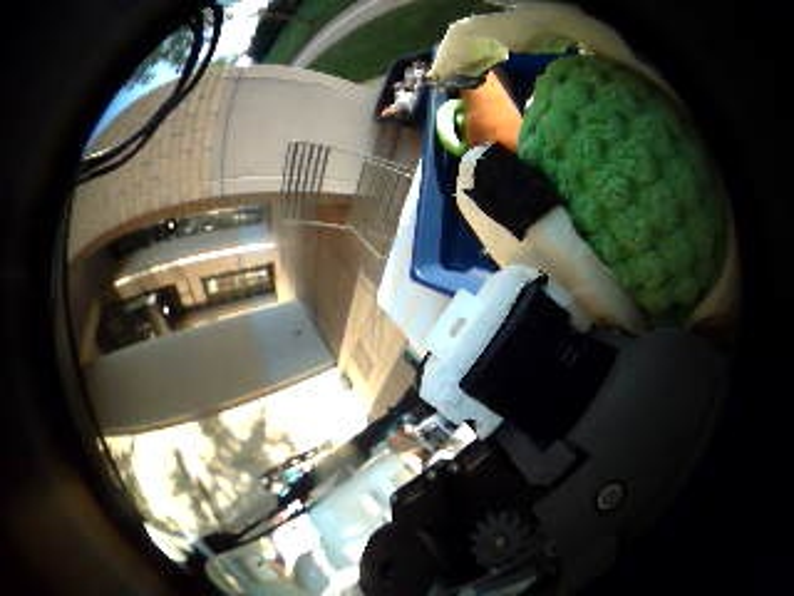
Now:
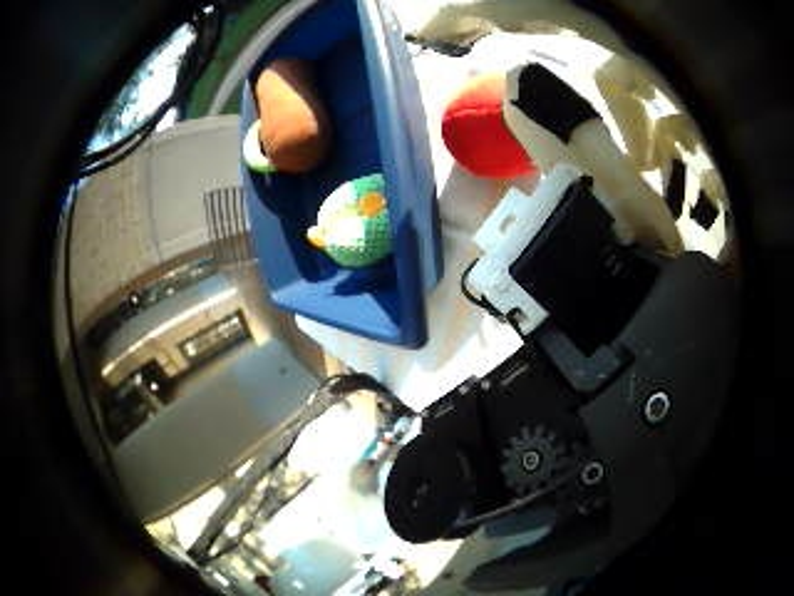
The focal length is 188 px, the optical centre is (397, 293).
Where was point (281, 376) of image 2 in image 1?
[294, 337]
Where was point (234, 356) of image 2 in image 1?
[253, 305]
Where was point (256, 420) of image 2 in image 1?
[257, 372]
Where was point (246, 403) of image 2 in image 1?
[252, 352]
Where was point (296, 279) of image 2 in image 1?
[434, 261]
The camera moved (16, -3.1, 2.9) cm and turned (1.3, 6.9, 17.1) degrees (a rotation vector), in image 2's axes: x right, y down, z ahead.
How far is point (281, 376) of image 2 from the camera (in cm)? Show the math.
Match in image 1: (294, 337)
Lens distortion: too large to triangulate
Depth ~ 306.0 cm
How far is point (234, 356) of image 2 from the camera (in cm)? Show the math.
Match in image 1: (253, 305)
Lens distortion: too large to triangulate
Depth ~ 298.5 cm
